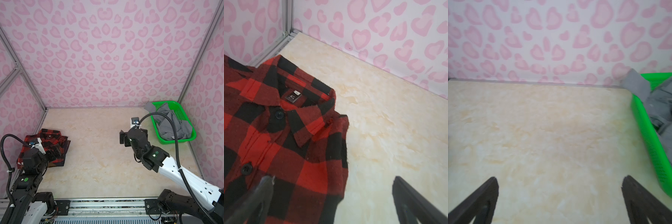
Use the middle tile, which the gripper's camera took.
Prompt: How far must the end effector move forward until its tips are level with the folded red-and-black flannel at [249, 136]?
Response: Approx. 0.089 m

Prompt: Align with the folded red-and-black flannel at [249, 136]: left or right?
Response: Left

